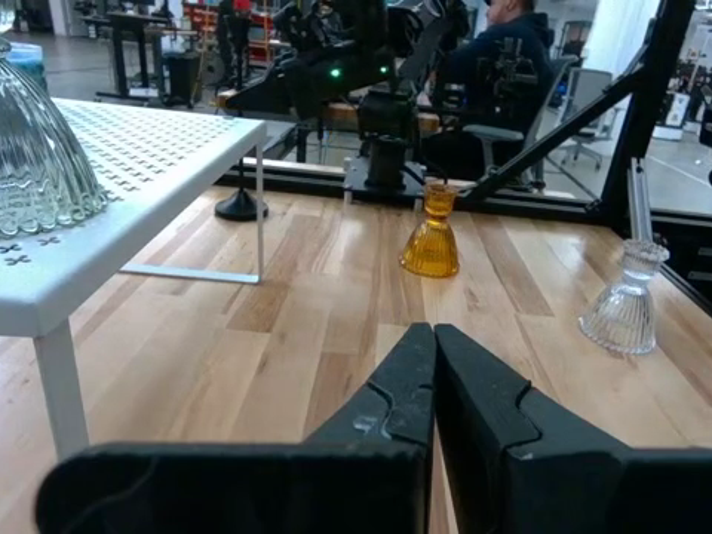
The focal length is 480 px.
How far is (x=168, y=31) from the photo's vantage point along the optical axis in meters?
2.99

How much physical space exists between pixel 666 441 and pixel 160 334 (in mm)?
374

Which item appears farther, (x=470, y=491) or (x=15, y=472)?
(x=15, y=472)

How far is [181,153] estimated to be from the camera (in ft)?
0.99

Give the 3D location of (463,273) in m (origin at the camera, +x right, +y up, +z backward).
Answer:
(0.119, -0.007, -0.523)

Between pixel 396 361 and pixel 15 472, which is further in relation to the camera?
pixel 15 472

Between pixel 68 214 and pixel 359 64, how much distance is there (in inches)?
14.73

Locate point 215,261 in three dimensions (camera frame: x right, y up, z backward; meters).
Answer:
(-0.139, 0.005, -0.494)

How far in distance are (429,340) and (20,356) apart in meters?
0.35

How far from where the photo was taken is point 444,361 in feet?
0.28

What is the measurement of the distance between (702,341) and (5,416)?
555 mm

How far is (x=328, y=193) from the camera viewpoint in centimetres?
74.3

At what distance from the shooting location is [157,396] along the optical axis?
1.051ft

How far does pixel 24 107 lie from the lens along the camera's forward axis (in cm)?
19.8

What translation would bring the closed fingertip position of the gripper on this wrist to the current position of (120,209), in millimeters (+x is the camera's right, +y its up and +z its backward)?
(-121, 45, -108)

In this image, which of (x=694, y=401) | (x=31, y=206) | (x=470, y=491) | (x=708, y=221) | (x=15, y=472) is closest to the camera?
(x=470, y=491)

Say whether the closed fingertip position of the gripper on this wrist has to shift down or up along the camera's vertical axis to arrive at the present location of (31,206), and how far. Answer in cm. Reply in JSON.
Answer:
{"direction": "up", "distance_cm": 4.3}

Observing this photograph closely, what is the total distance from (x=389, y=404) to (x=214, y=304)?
1.227 ft

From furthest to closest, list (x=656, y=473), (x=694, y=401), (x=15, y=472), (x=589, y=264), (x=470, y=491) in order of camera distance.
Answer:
(x=589, y=264) → (x=694, y=401) → (x=15, y=472) → (x=470, y=491) → (x=656, y=473)

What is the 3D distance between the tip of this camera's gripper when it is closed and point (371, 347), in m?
0.28

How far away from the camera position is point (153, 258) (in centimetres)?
49.1

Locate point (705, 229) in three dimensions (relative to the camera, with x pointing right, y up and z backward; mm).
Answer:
(588, 64, -758)

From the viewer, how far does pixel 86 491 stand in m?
0.04

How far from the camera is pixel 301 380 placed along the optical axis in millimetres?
342

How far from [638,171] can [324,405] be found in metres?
0.64

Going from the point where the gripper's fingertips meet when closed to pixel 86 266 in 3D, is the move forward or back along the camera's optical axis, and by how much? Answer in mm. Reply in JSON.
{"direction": "forward", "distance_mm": 67}

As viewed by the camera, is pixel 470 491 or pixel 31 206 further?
pixel 31 206
